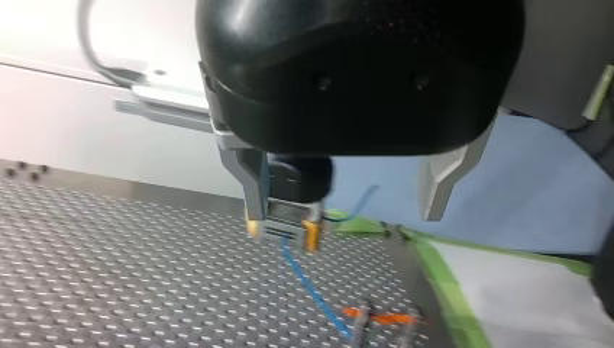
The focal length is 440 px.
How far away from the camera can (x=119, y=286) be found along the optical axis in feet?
1.412

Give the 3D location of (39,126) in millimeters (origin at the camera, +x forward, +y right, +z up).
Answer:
(1034, -637, 142)

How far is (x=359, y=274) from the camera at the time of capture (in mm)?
546

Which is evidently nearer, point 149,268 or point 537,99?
point 149,268

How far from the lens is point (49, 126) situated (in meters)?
1.037

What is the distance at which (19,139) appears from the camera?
3.406 ft

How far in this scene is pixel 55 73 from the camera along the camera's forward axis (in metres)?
1.000

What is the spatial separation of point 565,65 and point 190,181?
96.6 centimetres

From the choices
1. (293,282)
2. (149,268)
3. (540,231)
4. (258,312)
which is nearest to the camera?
(258,312)

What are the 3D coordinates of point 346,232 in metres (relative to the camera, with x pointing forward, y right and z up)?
(0.646, 0.051, -0.066)

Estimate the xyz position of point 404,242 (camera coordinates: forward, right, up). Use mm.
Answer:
(660, 139, -83)

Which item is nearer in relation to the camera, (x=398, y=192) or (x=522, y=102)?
(x=398, y=192)

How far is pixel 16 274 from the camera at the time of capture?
1.356 feet

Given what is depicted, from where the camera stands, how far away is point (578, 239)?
791 mm

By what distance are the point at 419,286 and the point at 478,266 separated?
0.147 m

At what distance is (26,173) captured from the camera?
1.966 ft

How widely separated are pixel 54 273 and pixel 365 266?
13.77 inches

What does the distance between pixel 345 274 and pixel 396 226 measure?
0.192 meters

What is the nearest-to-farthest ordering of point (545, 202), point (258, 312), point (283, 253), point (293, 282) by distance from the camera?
point (258, 312), point (293, 282), point (283, 253), point (545, 202)

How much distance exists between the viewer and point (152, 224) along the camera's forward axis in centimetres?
55.1

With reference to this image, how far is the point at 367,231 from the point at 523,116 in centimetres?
73.1

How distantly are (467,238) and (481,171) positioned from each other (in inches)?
9.33

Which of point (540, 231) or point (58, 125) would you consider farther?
point (58, 125)
